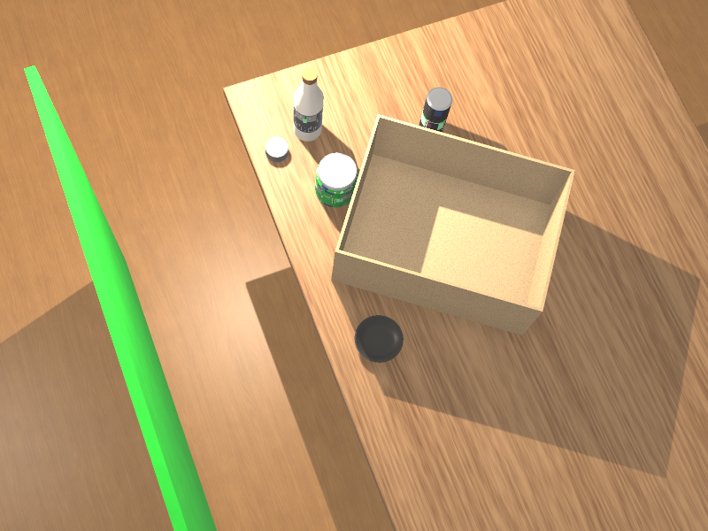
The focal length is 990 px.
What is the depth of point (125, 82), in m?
3.03
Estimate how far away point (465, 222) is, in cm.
206.1
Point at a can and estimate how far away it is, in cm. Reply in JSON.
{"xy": [436, 109], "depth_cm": 199.9}
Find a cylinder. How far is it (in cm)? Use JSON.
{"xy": [277, 149], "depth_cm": 206.4}
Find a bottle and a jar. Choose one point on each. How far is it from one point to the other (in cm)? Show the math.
Bottle: at (308, 106), depth ≈ 196.4 cm
Jar: at (335, 180), depth ≈ 197.0 cm
Gap across the image ≈ 15.5 cm
Depth gap = 197.0 - 196.4 = 0.6 cm
Total distance = sqrt(gap across the image^2 + depth gap^2) = sqrt(15.5^2 + 0.6^2) = 15.5 cm
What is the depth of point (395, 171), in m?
2.09
